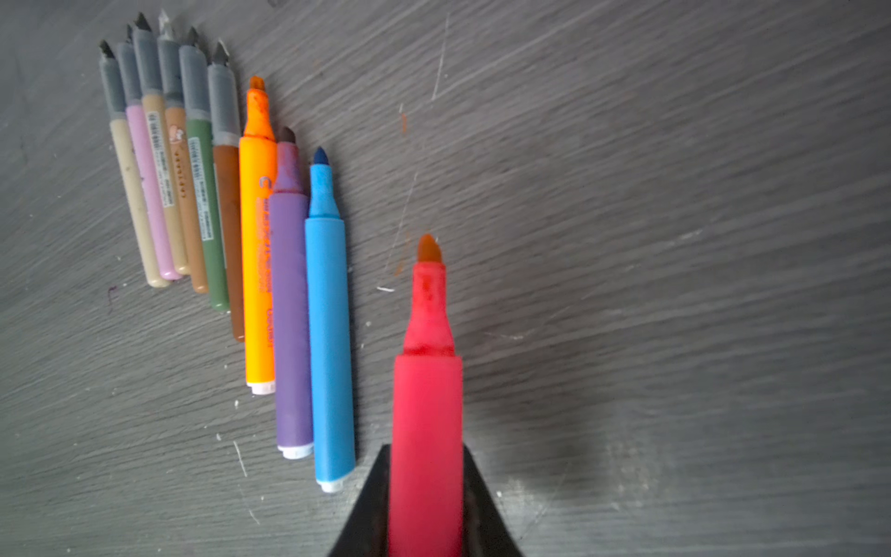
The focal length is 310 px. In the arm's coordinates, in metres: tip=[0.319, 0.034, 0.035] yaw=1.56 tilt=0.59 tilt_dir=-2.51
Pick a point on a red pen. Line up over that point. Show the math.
Red pen: pixel (425, 527)
Where the gripper would land: (448, 424)
Gap right in the image ≈ 0.012 m (measured parallel to the ground, though from here the point appears left of the landing spot)
Gap up in the image ≈ 0.006 m (measured parallel to the ground, though from here the point appears below the landing spot)
Image right, in the arm's axes = (cos(yaw), sin(yaw)) = (cos(1.56), sin(1.56)) = (0.011, 1.000)
Image up, in the arm's axes = (-sin(yaw), cos(yaw)) = (-1.000, 0.011)
Move = gap right × image right + gap up × image up = 0.012 × (0.011, 1.000) + 0.006 × (-1.000, 0.011) = (-0.006, 0.012) m
Goal = tip + move = (0.319, 0.034) + (-0.006, 0.012) = (0.313, 0.046) m
Distance to move = √((-0.006)² + 0.012²) = 0.013 m
Lined up before moving (within 0.02 m)? 0.013 < 0.02, so yes
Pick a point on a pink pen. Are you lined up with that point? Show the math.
Pink pen: pixel (125, 49)
Where the gripper would land: (448, 424)
Gap right in the image ≈ -0.157 m
Gap up in the image ≈ 0.157 m
Image right, in the arm's axes = (cos(yaw), sin(yaw)) = (cos(1.56), sin(1.56)) = (0.011, 1.000)
Image up, in the arm's axes = (-sin(yaw), cos(yaw)) = (-1.000, 0.011)
Move = gap right × image right + gap up × image up = -0.157 × (0.011, 1.000) + 0.157 × (-1.000, 0.011) = (-0.159, -0.155) m
Goal = tip + move = (0.319, 0.034) + (-0.159, -0.155) = (0.160, -0.121) m
Distance to move = √((-0.159)² + (-0.155)²) = 0.222 m
Lined up (within 0.02 m)? 0.222 ≥ 0.02, so no
